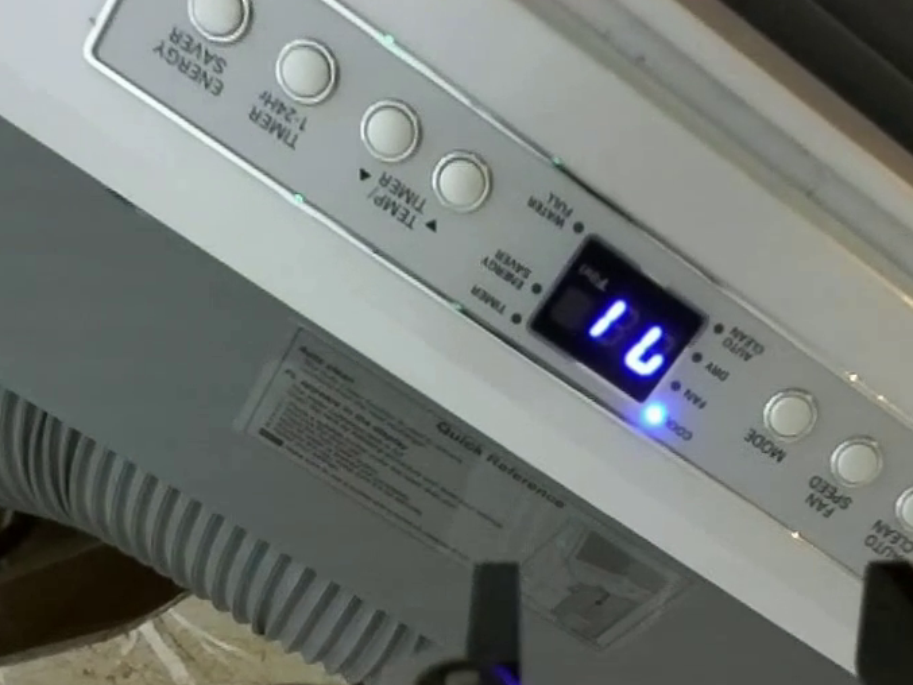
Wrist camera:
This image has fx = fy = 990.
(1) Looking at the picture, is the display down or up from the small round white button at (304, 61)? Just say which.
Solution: down
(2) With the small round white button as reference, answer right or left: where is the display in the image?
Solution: right
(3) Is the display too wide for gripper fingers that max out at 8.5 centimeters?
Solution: nope
